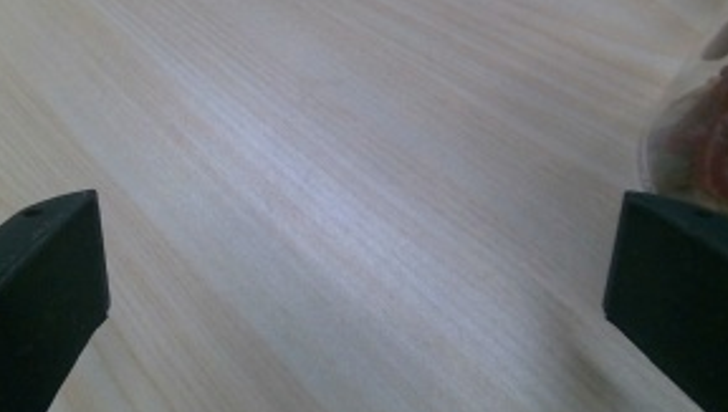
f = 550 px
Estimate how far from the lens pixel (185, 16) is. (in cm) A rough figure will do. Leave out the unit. 17
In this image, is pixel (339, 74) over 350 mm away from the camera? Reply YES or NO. NO
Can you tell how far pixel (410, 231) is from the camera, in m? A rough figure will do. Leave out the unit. 0.13
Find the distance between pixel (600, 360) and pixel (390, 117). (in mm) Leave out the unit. 74
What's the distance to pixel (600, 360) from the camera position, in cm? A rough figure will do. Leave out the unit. 12
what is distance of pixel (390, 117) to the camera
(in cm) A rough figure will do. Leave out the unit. 15
